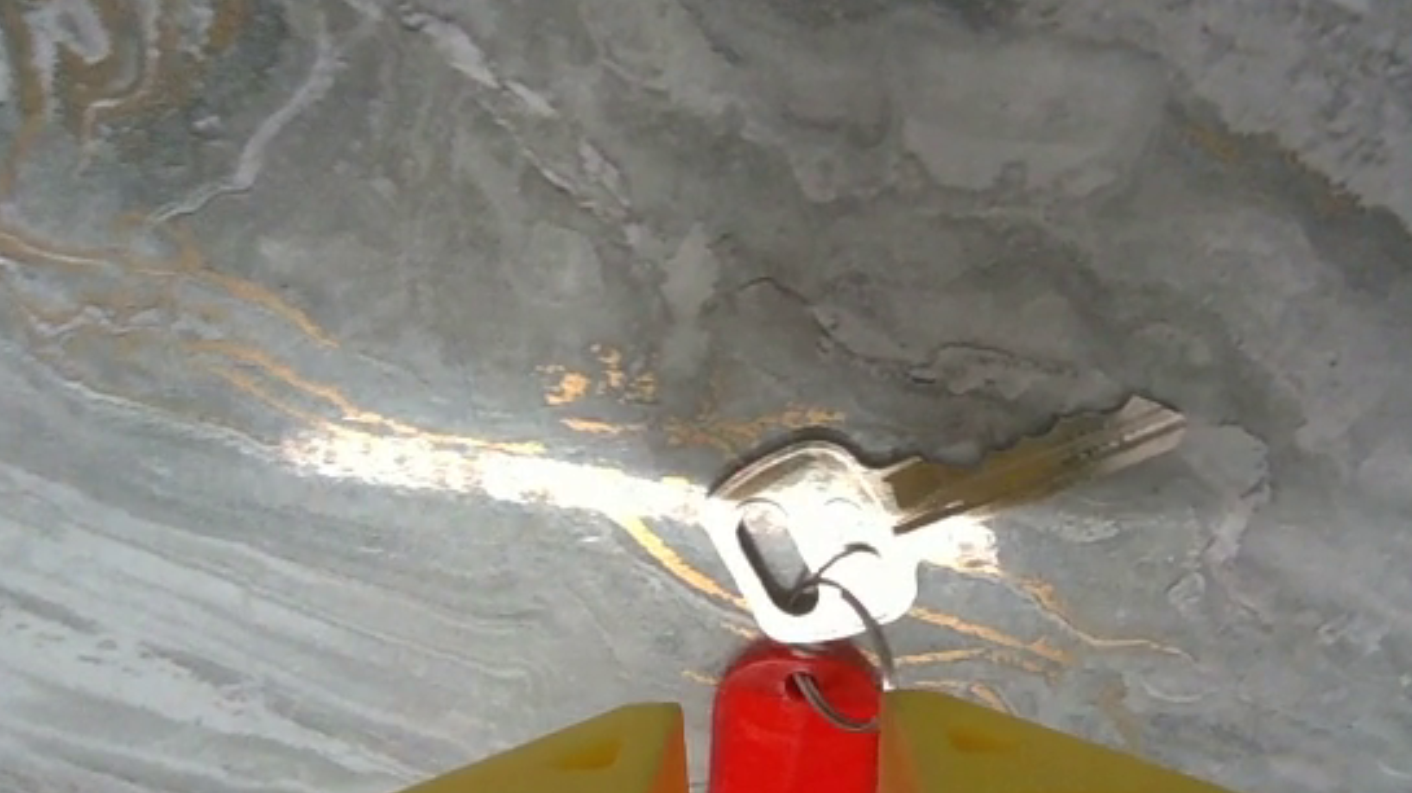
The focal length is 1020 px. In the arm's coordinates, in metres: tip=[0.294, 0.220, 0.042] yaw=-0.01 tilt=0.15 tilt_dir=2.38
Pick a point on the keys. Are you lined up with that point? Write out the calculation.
Keys: pixel (959, 485)
Where the gripper would land: (806, 579)
Gap right in the picture ≈ 0.018 m
Gap up in the picture ≈ 0.013 m
Picture right, in the arm's axes = (cos(yaw), sin(yaw)) = (cos(-0.01), sin(-0.01)) = (1.000, -0.010)
Picture up, in the arm's axes = (-sin(yaw), cos(yaw)) = (0.010, 1.000)
Move = gap right × picture right + gap up × picture up = 0.018 × (1.000, -0.010) + 0.013 × (0.010, 1.000) = (0.018, 0.013) m
New position = tip + move = (0.294, 0.220) + (0.018, 0.013) = (0.312, 0.233) m
Distance to move = √(0.018² + 0.013²) = 0.022 m
Lined up (within 0.02 m)? 0.022 ≥ 0.02, so no
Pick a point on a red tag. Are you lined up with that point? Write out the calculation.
Red tag: pixel (788, 789)
Where the gripper would land: (806, 579)
Gap right in the picture ≈ -0.002 m
Gap up in the picture ≈ -0.026 m
Picture right, in the arm's axes = (cos(yaw), sin(yaw)) = (cos(-0.01), sin(-0.01)) = (1.000, -0.010)
Picture up, in the arm's axes = (-sin(yaw), cos(yaw)) = (0.010, 1.000)
Move = gap right × picture right + gap up × picture up = -0.002 × (1.000, -0.010) + (-0.026) × (0.010, 1.000) = (-0.002, -0.026) m
New position = tip + move = (0.294, 0.220) + (-0.002, -0.026) = (0.292, 0.194) m
Distance to move = √((-0.002)² + (-0.026)²) = 0.026 m
Lined up (within 0.02 m)? 0.026 ≥ 0.02, so no
